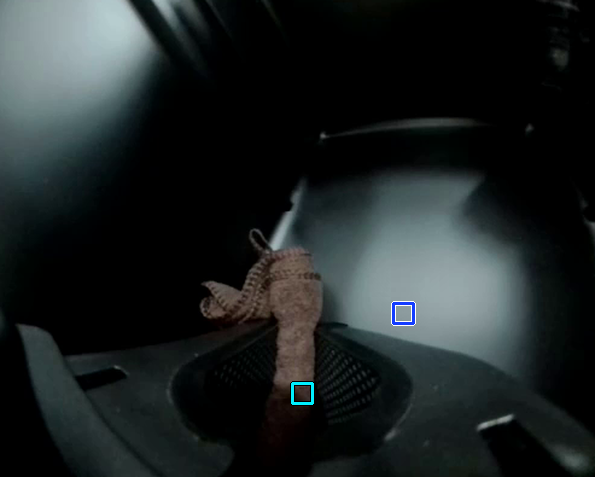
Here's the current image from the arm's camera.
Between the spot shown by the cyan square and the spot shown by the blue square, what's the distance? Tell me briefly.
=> roughly 76 mm
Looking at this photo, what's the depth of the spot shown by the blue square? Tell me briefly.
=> 100 mm from the camera.
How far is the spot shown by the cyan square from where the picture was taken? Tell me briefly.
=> Approximately 86 mm.
